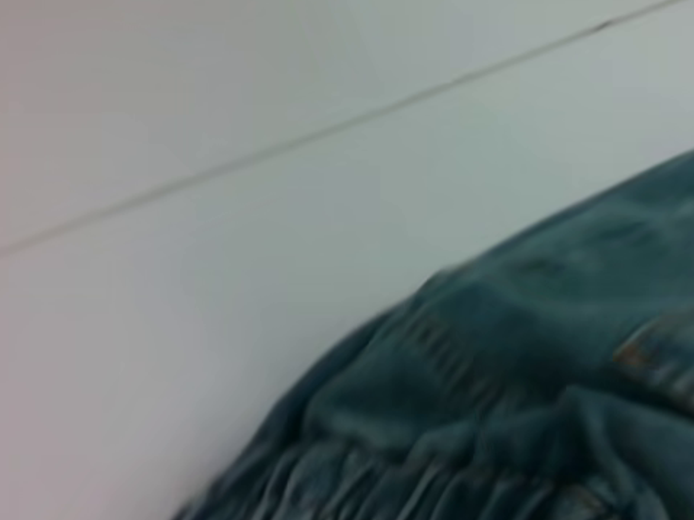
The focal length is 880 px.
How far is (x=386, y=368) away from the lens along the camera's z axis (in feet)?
1.01

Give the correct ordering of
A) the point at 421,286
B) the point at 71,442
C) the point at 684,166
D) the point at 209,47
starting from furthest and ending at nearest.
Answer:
the point at 209,47
the point at 684,166
the point at 421,286
the point at 71,442

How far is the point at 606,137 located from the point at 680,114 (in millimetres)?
49

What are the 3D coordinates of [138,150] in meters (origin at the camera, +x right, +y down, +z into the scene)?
(-0.098, -0.052, 0.419)

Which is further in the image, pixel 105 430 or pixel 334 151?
pixel 334 151

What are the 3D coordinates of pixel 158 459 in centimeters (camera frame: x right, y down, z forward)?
(-6.1, 6.5, 29.0)

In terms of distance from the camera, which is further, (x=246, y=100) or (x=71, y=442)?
(x=246, y=100)

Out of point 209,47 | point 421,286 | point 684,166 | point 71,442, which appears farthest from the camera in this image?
point 209,47

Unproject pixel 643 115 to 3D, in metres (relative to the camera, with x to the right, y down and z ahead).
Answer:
(0.154, -0.075, 0.457)

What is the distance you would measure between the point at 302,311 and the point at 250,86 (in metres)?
0.17

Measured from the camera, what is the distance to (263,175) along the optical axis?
0.41m

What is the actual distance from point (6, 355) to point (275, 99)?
19.7cm

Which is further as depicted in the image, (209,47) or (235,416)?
(209,47)

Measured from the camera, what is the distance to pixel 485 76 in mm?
482

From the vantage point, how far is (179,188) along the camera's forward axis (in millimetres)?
398

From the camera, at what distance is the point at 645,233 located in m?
0.38

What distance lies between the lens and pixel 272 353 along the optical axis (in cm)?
32.5

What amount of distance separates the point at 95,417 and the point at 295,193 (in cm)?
14.1

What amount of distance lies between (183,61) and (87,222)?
14.2cm

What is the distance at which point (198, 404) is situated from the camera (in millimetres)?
306

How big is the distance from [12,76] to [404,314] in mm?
263

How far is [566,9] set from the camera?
0.55 meters

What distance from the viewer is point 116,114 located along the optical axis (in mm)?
442
